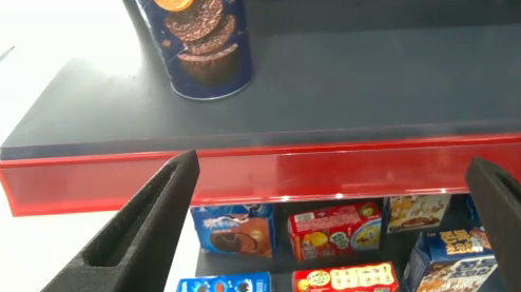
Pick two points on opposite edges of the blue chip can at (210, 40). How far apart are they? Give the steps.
Real span ~ 5.9 cm
Endpoints: (160, 47), (248, 36)
Apparent span = sqrt((248 - 160)**2 + (47 - 36)**2) = 89 px
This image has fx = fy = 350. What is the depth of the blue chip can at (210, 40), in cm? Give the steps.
Distance from the camera = focal length * real span / apparent span = 350 * 5.9 / 89 = 23.2 cm
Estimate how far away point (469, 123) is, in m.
0.229
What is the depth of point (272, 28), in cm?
32.2
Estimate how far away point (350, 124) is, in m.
0.229
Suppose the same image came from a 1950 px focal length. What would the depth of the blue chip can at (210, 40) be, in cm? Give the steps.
Distance from the camera = focal length * real span / apparent span = 1950 * 5.9 / 89 = 129.3 cm
